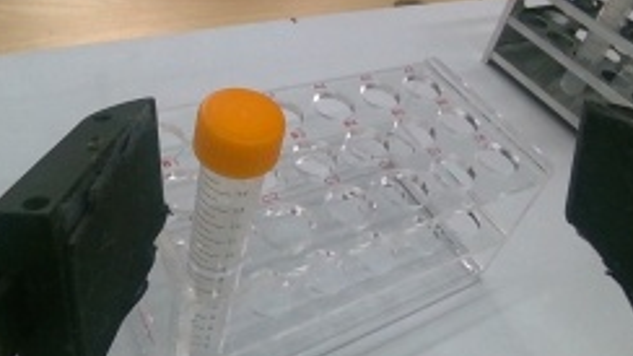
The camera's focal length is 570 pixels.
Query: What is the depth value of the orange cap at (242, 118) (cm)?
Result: The orange cap at (242, 118) sits about 13.0 cm away.
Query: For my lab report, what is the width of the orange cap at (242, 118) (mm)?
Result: About 20 mm, judging by the image.
